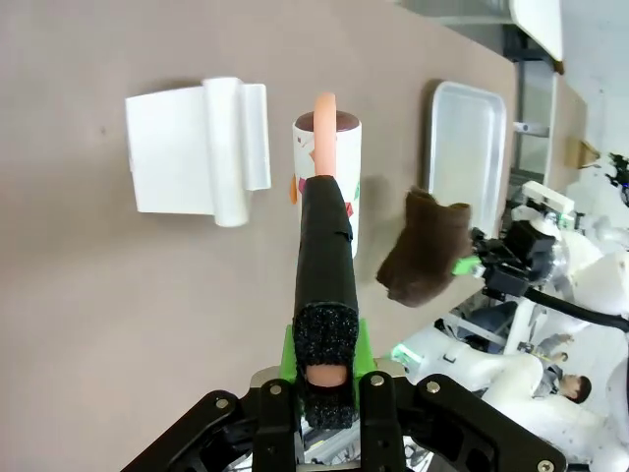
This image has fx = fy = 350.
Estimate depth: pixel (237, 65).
approximately 0.310 meters
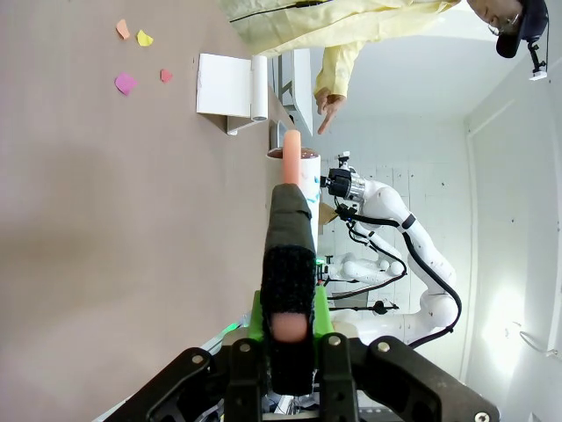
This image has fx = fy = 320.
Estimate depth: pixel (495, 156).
approximately 3.048 meters
